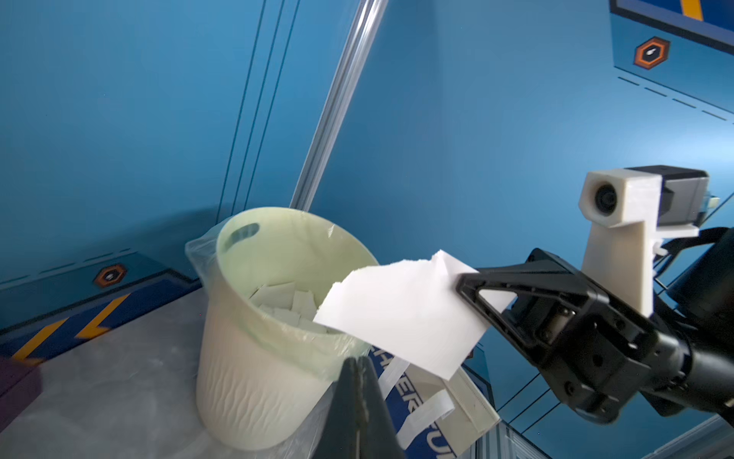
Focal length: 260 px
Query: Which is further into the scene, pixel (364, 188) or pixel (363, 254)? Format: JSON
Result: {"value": "pixel (364, 188)"}
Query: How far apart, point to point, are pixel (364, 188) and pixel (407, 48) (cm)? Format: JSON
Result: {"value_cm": 33.3}
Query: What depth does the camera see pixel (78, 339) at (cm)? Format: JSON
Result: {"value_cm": 44.0}
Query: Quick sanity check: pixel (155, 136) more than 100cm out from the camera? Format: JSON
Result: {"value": false}
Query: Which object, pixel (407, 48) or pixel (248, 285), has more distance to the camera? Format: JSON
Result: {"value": "pixel (407, 48)"}
